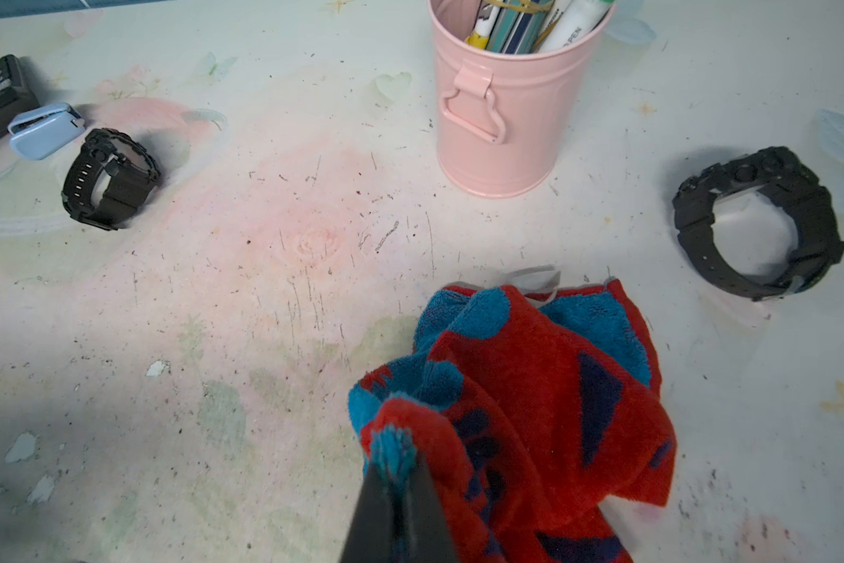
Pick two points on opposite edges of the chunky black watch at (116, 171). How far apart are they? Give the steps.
True size ≈ 7.5 cm
Opposite edges: (90, 224), (132, 140)
Size in pixels = √((132 − 90)² + (224 − 140)²) = 94 px
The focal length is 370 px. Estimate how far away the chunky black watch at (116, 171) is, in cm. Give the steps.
Distance from the camera = focal length × true size / size in pixels = 370 × 7.5 / 94 = 29.5 cm
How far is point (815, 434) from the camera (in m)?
0.20
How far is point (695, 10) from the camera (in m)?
0.33
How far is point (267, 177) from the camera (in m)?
0.32
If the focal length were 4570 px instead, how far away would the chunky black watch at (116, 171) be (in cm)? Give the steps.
Distance from the camera = focal length × true size / size in pixels = 4570 × 7.5 / 94 = 364.6 cm
